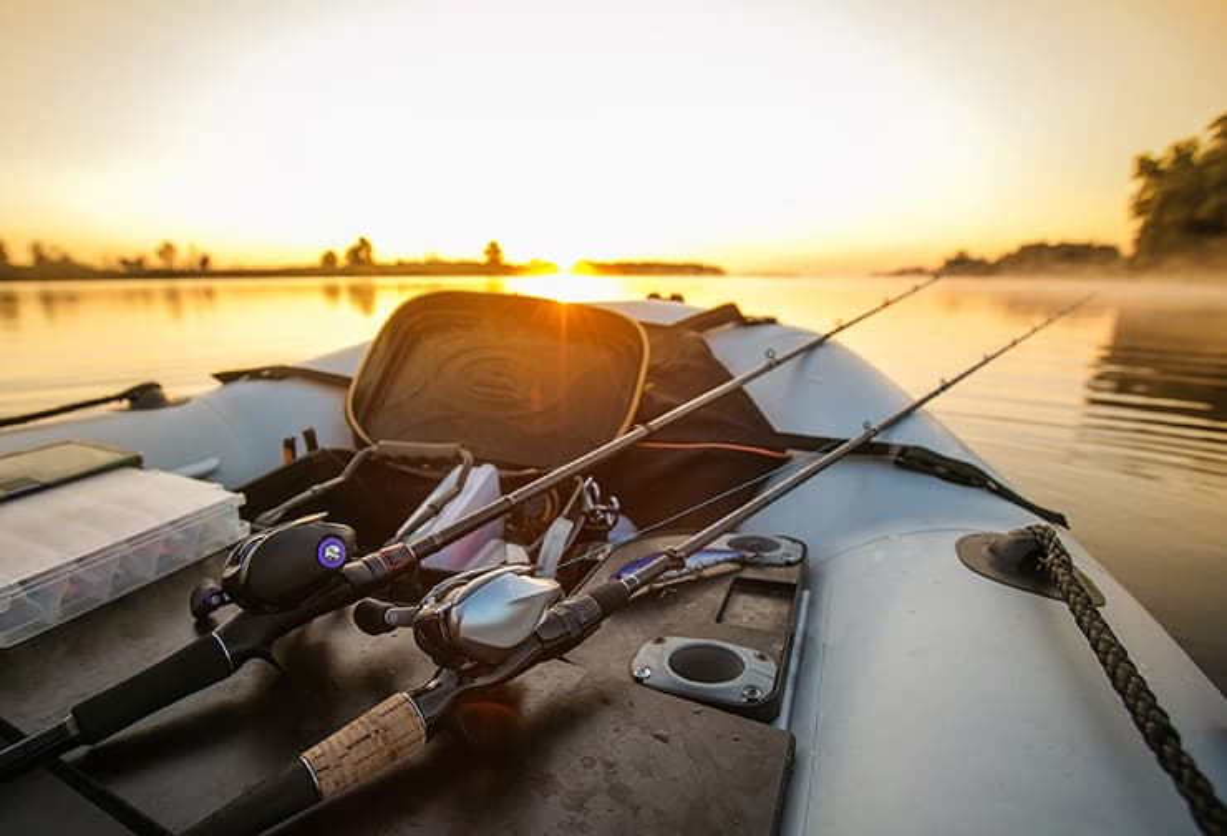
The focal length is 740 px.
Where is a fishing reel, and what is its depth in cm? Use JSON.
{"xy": [470, 616], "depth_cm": 34.9}
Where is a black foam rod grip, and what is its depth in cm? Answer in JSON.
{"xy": [153, 689], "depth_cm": 35.5}
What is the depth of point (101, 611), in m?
0.451
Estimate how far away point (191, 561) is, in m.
0.508
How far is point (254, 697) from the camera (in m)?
0.390
